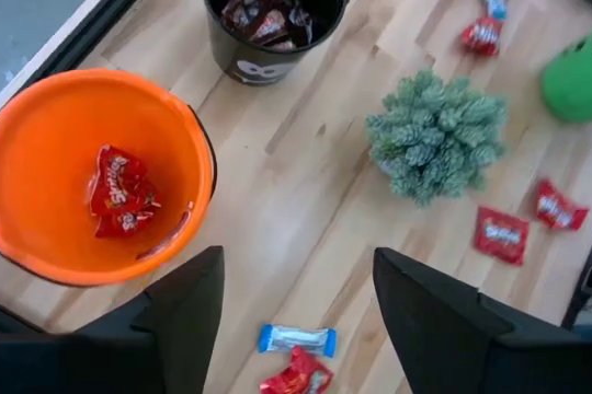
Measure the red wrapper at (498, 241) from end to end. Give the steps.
True size: about 6.3 cm
Endpoints: (496, 257), (504, 214)
Size in pixels = sqrt((504 - 496)^2 + (257 - 214)^2) = 44 px
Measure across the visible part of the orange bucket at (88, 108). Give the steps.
True size: about 16.5 cm
Endpoints: (95, 69), (95, 285)
Size in pixels = 285 - 69 = 216 px
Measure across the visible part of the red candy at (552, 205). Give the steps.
True size: about 7.9 cm
Endpoints: (537, 194), (580, 226)
Size in pixels = sqrt((580 - 537)^2 + (226 - 194)^2) = 54 px
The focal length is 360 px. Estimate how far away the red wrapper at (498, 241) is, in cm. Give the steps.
Depth = focal length * true size / size in pixels = 360 * 6.3 / 44 = 51.5 cm
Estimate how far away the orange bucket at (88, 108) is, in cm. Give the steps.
Depth = focal length * true size / size in pixels = 360 * 16.5 / 216 = 27.5 cm
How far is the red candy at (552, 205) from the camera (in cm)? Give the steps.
Depth = focal length * true size / size in pixels = 360 * 7.9 / 54 = 52.7 cm
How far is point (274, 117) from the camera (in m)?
0.445
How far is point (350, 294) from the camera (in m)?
0.441
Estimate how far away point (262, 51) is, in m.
0.334
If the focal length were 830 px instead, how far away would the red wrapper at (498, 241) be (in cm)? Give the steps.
Depth = focal length * true size / size in pixels = 830 * 6.3 / 44 = 118.8 cm
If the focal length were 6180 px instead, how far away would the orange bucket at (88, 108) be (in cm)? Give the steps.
Depth = focal length * true size / size in pixels = 6180 * 16.5 / 216 = 472.1 cm
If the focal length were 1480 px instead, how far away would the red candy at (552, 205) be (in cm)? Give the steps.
Depth = focal length * true size / size in pixels = 1480 * 7.9 / 54 = 216.5 cm
